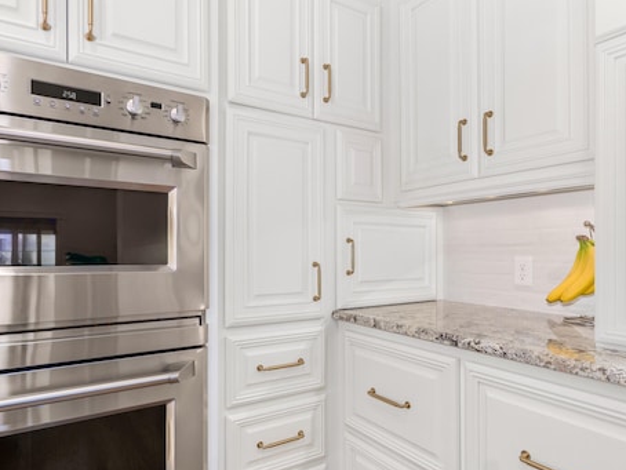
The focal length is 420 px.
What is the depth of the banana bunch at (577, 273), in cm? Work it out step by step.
Edges: (587, 236), (552, 304)
Actual span ≈ 25.3 cm
Span in pixels = √((587 − 552)² + (304 − 236)²) = 76 px
Distance = focal length × actual span / span in pixels = 420 × 25.3 / 76 = 139.8 cm
